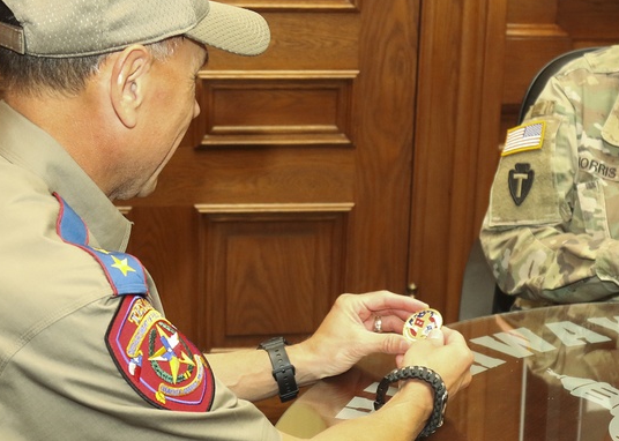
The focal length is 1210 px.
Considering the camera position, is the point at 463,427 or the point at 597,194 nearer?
the point at 463,427

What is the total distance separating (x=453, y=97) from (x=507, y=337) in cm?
147

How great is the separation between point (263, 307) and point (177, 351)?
2138 mm

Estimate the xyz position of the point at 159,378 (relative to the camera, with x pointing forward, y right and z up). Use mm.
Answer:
(1188, -147, -155)

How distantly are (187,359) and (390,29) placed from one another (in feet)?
6.96

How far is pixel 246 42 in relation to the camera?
1515 millimetres

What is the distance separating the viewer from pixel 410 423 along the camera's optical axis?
1.44 m

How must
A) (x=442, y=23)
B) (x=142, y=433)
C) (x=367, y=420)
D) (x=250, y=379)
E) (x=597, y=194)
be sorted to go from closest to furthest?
(x=142, y=433), (x=367, y=420), (x=250, y=379), (x=597, y=194), (x=442, y=23)

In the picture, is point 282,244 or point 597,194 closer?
point 597,194

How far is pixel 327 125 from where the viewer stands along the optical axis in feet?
10.8

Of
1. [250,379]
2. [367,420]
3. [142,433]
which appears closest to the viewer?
[142,433]

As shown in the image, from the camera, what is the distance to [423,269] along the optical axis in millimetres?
3366

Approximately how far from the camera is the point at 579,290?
2266mm

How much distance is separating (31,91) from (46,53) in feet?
0.18

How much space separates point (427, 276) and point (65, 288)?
7.50ft

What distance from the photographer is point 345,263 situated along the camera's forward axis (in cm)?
336

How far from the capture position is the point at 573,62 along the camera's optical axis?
2531mm

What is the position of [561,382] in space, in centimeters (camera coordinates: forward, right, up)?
(170, 36, -23)

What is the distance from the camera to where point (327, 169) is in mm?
3290

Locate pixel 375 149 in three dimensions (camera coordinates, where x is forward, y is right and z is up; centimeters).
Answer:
(329, 18, 19)

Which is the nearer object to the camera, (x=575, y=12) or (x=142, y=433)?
(x=142, y=433)

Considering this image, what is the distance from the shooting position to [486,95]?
3245 millimetres

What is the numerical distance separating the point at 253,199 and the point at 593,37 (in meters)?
1.01
